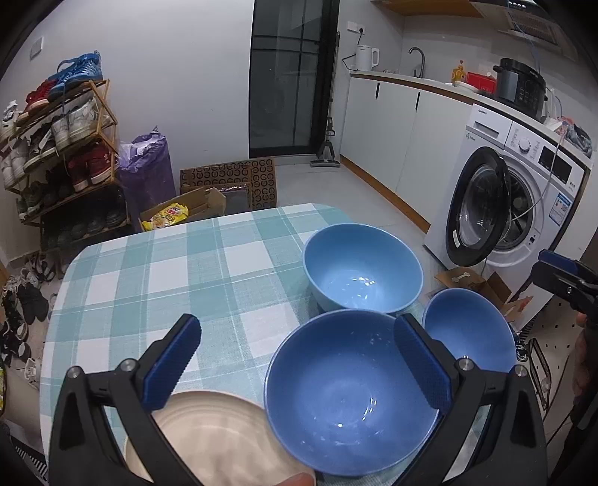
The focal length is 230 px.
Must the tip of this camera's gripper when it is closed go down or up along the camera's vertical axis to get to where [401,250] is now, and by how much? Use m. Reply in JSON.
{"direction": "up", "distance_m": 0.032}

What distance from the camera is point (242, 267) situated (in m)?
0.39

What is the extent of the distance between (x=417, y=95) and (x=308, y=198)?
996 millimetres

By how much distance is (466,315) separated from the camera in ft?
0.87

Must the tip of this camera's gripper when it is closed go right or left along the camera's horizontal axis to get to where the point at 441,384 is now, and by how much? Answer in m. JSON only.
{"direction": "right", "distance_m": 0.051}

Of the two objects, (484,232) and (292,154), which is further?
(292,154)

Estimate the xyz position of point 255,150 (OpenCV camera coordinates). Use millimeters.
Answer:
(-342, -808, 1755)

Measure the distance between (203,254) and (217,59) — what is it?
924mm

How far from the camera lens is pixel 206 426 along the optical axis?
184 millimetres

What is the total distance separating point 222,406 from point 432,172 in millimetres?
1390

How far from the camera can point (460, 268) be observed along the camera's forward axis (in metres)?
0.87

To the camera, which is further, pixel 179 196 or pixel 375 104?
pixel 375 104

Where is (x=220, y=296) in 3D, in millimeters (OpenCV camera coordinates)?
(-119, 75, 339)

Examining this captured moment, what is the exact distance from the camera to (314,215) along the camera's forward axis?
0.52 meters

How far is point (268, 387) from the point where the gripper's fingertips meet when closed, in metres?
0.10

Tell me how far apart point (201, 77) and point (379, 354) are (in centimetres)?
114.9

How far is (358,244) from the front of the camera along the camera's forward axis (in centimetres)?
36.4

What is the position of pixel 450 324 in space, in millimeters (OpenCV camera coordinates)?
(231, 115, 276)

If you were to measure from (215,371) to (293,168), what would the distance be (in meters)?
1.82

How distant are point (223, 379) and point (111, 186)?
1.10 meters

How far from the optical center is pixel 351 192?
1.61m

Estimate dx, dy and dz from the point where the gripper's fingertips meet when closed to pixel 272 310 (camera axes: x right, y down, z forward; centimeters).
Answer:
(-3.6, 5.6, 19.9)

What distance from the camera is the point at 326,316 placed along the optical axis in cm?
22.5

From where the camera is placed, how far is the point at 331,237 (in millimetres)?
347

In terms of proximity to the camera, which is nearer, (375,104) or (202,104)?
(202,104)

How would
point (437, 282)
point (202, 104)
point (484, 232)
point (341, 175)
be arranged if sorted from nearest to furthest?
point (484, 232)
point (202, 104)
point (437, 282)
point (341, 175)

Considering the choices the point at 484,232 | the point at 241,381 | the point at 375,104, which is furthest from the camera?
the point at 375,104
